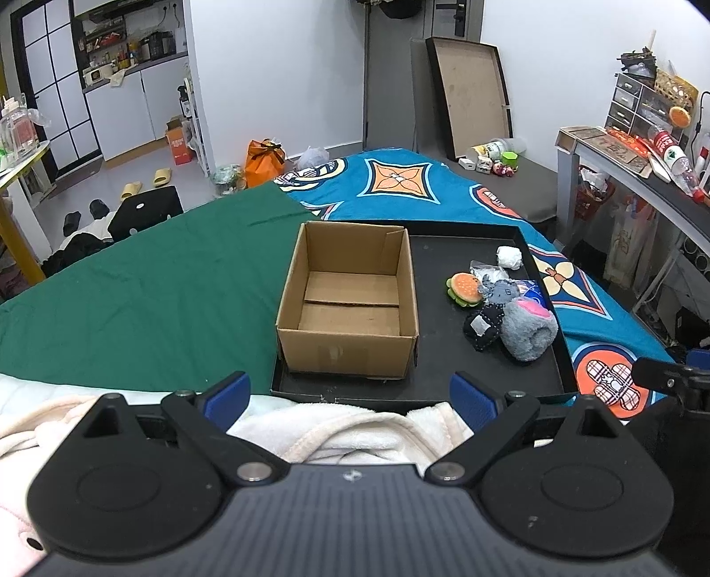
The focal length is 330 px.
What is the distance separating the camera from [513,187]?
0.799 meters

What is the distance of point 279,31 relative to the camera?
1.148 meters

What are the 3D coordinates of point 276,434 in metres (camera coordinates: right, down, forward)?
(-0.069, 0.131, 0.285)

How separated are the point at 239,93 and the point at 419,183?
111.0 centimetres

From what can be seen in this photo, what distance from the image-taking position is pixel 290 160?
1.539m

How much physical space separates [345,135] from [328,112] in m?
0.191

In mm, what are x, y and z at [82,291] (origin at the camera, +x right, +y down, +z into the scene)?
(-548, -8, 512)

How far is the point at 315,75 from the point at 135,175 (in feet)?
4.647

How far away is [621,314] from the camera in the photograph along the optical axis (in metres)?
0.452

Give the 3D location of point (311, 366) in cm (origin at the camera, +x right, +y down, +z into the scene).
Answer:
(-4.4, 8.1, 36.9)

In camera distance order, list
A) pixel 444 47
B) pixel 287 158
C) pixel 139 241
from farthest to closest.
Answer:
pixel 287 158, pixel 444 47, pixel 139 241

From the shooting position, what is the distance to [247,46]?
113.2 centimetres

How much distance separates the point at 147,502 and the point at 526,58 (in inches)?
49.76

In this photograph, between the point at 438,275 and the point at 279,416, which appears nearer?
the point at 279,416

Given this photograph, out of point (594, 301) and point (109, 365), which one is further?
point (594, 301)

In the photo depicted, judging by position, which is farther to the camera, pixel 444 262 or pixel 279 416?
pixel 444 262

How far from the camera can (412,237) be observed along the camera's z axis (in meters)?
0.579

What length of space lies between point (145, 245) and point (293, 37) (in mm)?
1277

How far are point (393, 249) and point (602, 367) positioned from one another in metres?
0.381

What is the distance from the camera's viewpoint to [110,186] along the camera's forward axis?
1.762m

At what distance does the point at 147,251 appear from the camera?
59.0cm

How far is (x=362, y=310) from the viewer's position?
0.462 meters

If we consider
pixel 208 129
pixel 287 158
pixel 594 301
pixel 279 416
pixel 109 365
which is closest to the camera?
pixel 279 416
